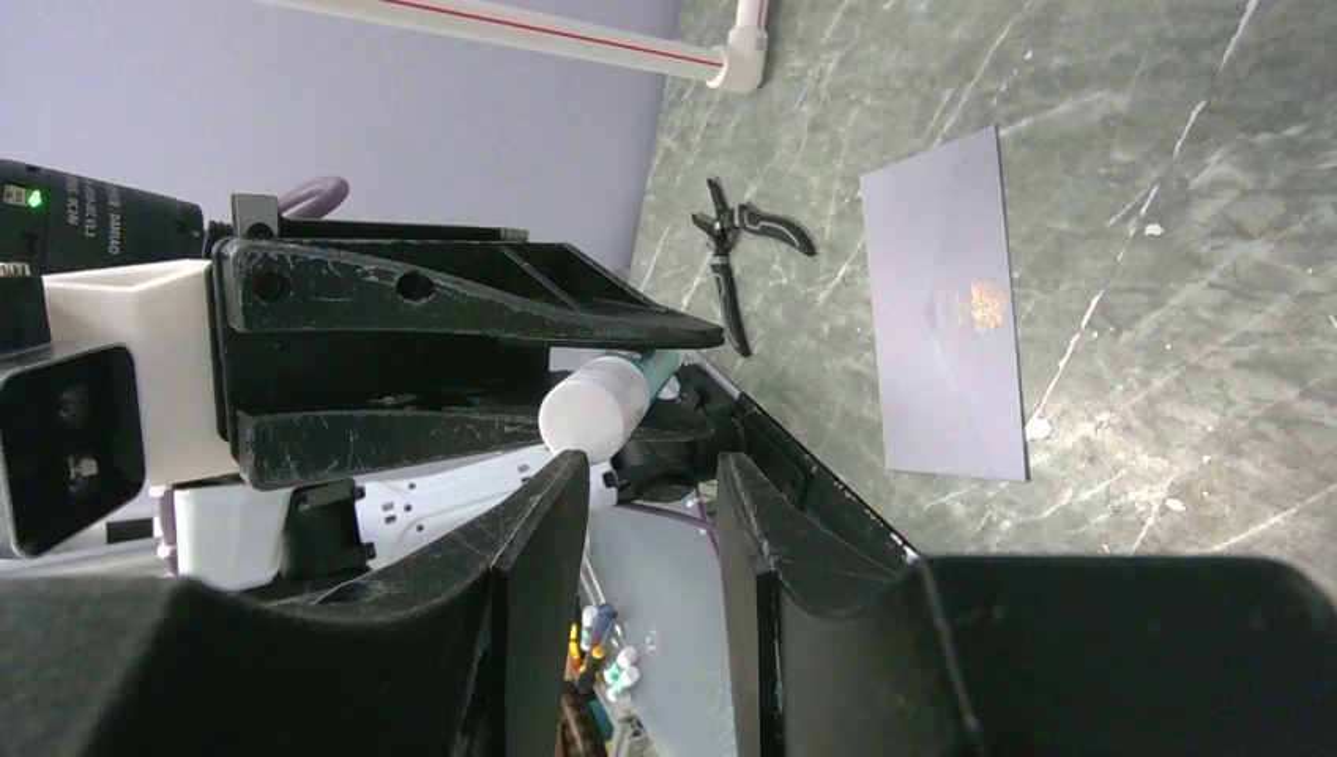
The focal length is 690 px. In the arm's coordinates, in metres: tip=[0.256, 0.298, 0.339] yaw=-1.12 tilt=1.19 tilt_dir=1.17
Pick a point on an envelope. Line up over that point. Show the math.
Envelope: pixel (935, 221)
Spot straight below the gripper: (1271, 381)
Gap right in the picture ≈ -0.184 m
Gap up in the picture ≈ 0.092 m
Picture right, in the arm's axes = (cos(yaw), sin(yaw)) = (cos(-1.12), sin(-1.12)) = (0.436, -0.900)
Picture up, in the arm's axes = (-sin(yaw), cos(yaw)) = (0.900, 0.436)
Move = gap right * picture right + gap up * picture up = -0.184 * (0.436, -0.900) + 0.092 * (0.900, 0.436) = (0.003, 0.206) m
Target = tip + move = (0.256, 0.298) + (0.003, 0.206) = (0.259, 0.504) m
Length of the move = sqrt(0.003^2 + 0.206^2) = 0.206 m
Lined up before the move (within 0.02 m)? 0.206 >= 0.02, so no
